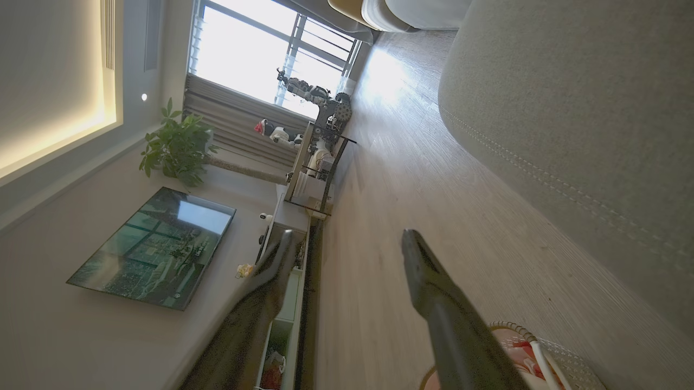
(1) 4.1 metres — is the low cabinet at <295, 216> closer than that to the camera?
1: No 2: Yes
Solution: 2
(2) Depth-wise, which is further back, the wall television at <154, 246> or the basket at <541, 346>?
1: the wall television 2: the basket
Solution: 1
(3) How far does the potted plant at <175, 143> lie from the point of view of this shot?
1: 2.84 metres 2: 5.24 metres
Solution: 1
(4) Tell me the distance from the viewpoint to the spot at pixel <171, 231>.
1: 2.28 metres 2: 4.67 metres
Solution: 1
(5) Please report how much more distance separates the camera from the spot at pixel <537, 365> than from the spot at pixel <492, 30>.
1: 0.06 metres 2: 0.04 metres
Solution: 1
(6) Straight-line distance, the low cabinet at <295, 216> to the spot at pixel <366, 377>?
1: 1.67 metres 2: 2.66 metres
Solution: 1
(7) Find which of the spot at pixel <223, 132> and the spot at pixel <366, 377> lies farther from the camera.
1: the spot at pixel <366, 377> 2: the spot at pixel <223, 132>
Solution: 2
